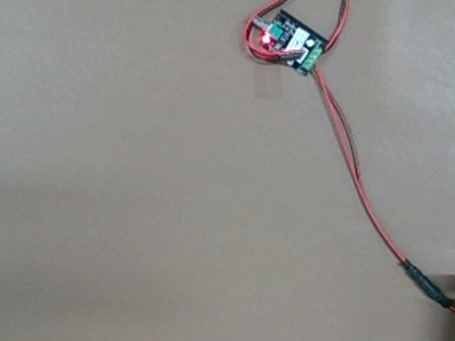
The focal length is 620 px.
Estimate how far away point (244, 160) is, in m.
0.55
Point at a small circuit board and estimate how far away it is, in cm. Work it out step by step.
Pixel: (289, 36)
Endpoints: (269, 27), (317, 59)
Apparent span = √((317 - 269)² + (59 - 27)²) = 58 px
Physical span ≈ 4.8 cm
Distance = focal length · physical span / apparent span = 620 · 4.8 / 58 = 51.3 cm
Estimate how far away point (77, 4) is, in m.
0.53
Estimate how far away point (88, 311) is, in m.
0.57
